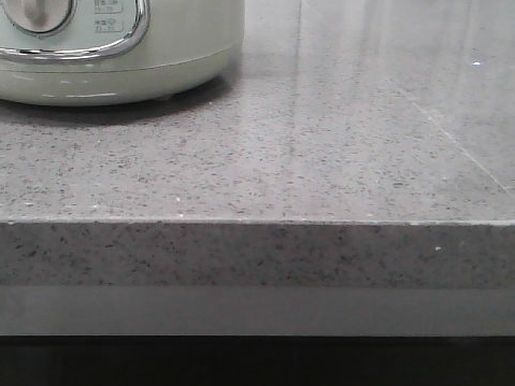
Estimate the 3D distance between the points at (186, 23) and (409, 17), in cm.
61.9
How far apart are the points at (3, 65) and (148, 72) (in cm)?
9.2
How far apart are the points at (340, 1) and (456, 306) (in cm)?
64.0
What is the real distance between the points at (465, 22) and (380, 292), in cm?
71.4
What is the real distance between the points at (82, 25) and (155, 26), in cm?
4.7
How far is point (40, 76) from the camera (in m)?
0.331
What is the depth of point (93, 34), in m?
0.316
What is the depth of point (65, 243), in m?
0.257
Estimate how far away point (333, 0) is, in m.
0.838
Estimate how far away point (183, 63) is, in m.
0.355
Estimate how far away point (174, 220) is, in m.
0.252
